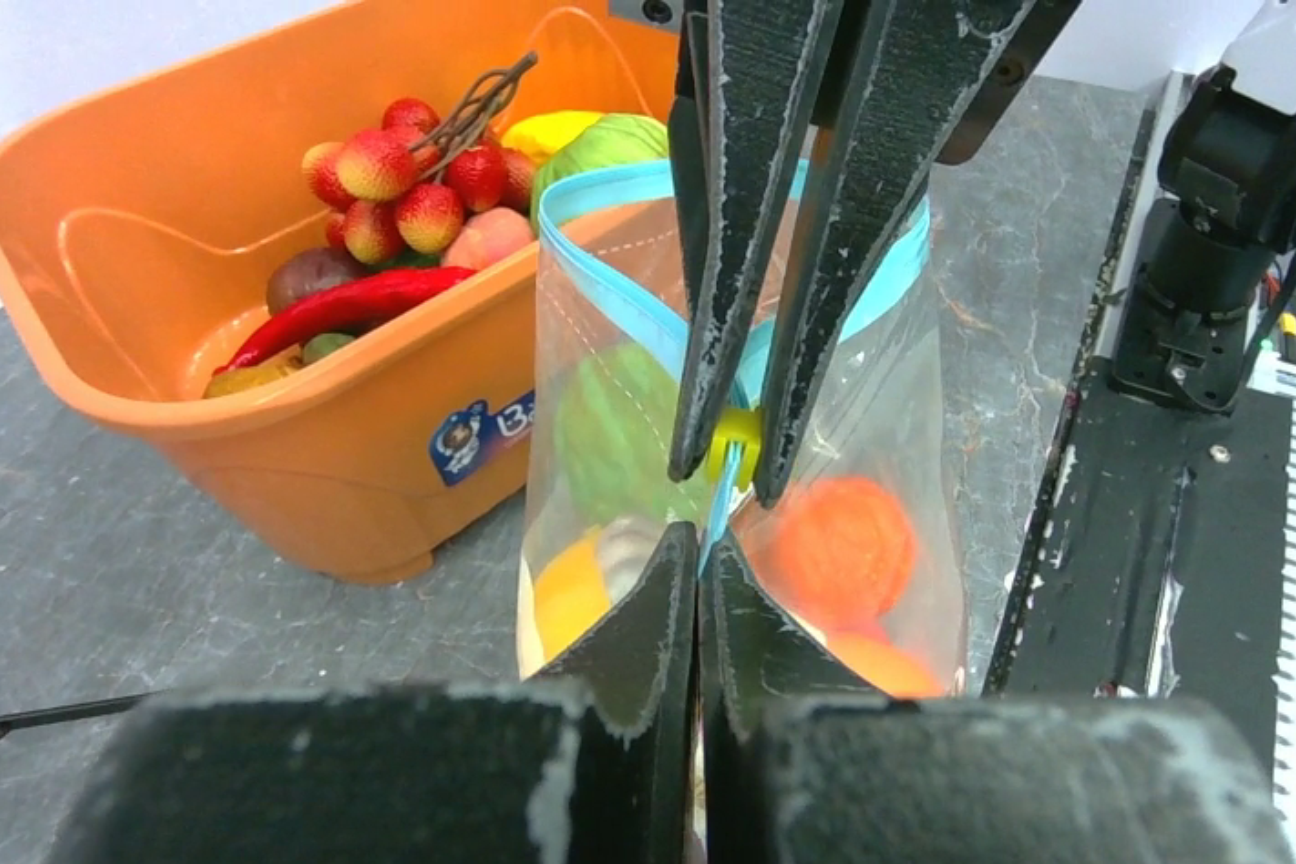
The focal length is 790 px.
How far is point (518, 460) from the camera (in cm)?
39.5
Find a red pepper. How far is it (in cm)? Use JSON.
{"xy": [370, 299], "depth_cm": 43.2}
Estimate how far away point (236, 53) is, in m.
0.431
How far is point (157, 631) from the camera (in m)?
0.399
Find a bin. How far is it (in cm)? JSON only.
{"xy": [141, 208], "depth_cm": 43.6}
